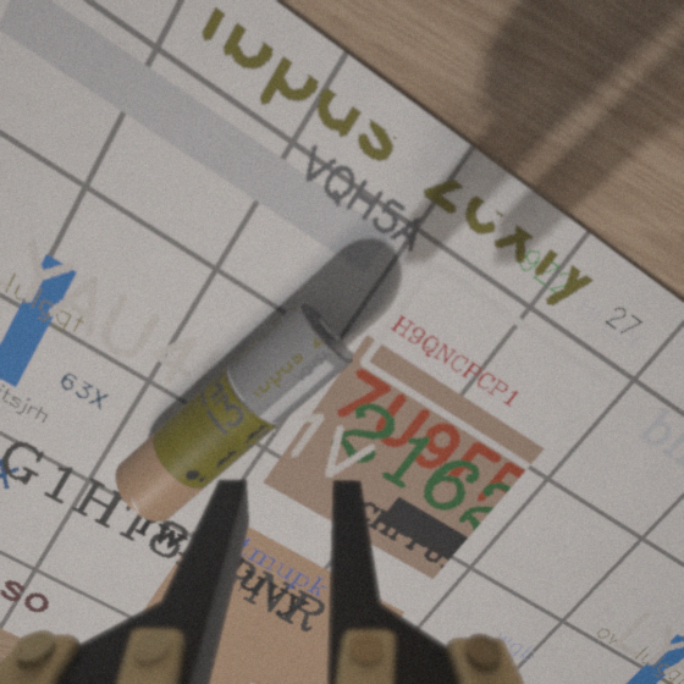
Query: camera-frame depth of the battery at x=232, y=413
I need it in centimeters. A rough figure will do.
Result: around 14 centimeters
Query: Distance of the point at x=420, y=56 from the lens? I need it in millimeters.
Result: around 135 millimeters
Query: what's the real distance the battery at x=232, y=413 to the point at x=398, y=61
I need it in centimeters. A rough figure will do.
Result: around 10 centimeters
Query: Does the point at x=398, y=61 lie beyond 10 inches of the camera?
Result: no
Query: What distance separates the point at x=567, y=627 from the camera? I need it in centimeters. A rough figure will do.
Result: around 18 centimeters
